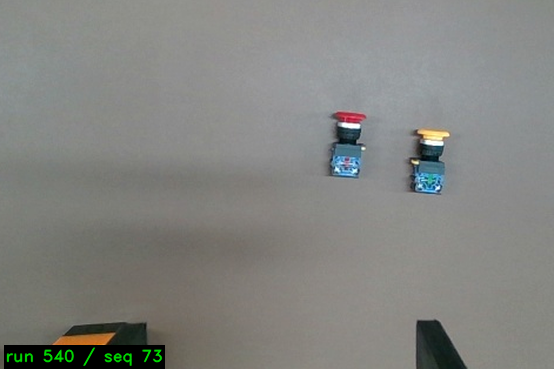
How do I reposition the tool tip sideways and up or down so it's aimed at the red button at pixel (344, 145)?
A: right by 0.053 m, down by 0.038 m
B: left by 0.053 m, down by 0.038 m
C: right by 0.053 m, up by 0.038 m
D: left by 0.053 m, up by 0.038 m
C

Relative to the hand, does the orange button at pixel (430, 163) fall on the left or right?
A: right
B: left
A

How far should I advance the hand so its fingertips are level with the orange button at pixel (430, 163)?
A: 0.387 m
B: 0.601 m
A

